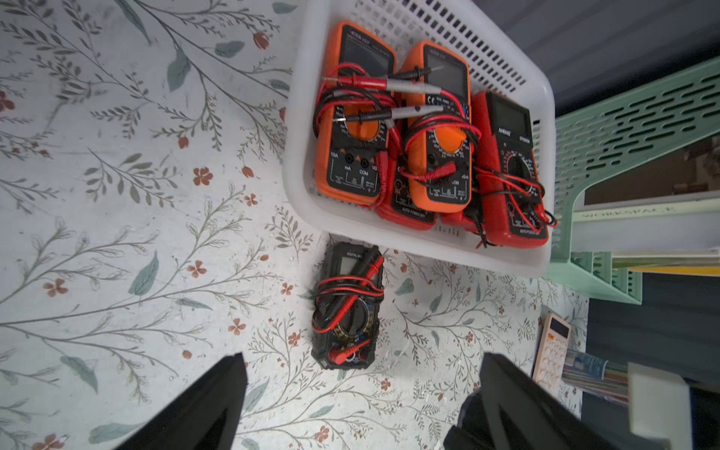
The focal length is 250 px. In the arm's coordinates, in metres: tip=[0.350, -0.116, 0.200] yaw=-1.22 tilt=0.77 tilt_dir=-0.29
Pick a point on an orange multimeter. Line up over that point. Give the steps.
Orange multimeter: pixel (351, 143)
Spot straight below the gripper: (266, 300)
Gap right in the image ≈ 0.067 m
Gap up in the image ≈ 0.148 m
Image right, in the arm's axes = (cos(yaw), sin(yaw)) = (cos(-1.22), sin(-1.22)) = (0.344, -0.939)
Image up, in the arm's axes = (-sin(yaw), cos(yaw)) = (0.939, 0.344)
Move = gap right × image right + gap up × image up = 0.067 × (0.344, -0.939) + 0.148 × (0.939, 0.344) = (0.162, -0.012) m
New position = tip + move = (0.350, -0.116) + (0.162, -0.012) = (0.512, -0.128) m
Distance to move = √(0.162² + (-0.012)²) = 0.162 m
Lined up to begin with (within 0.02 m)? 0.162 ≥ 0.02, so no
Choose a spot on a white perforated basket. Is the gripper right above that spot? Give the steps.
White perforated basket: pixel (451, 22)
Spot straight below the gripper: (266, 300)
Gap right in the image ≈ 0.170 m
Gap up in the image ≈ 0.287 m
Image right, in the arm's axes = (cos(yaw), sin(yaw)) = (cos(-1.22), sin(-1.22)) = (0.344, -0.939)
Image up, in the arm's axes = (-sin(yaw), cos(yaw)) = (0.939, 0.344)
Move = gap right × image right + gap up × image up = 0.170 × (0.344, -0.939) + 0.287 × (0.939, 0.344) = (0.328, -0.061) m
New position = tip + move = (0.350, -0.116) + (0.328, -0.061) = (0.678, -0.177) m
Distance to move = √(0.328² + (-0.061)²) = 0.334 m
Lined up (within 0.02 m)? 0.334 ≥ 0.02, so no
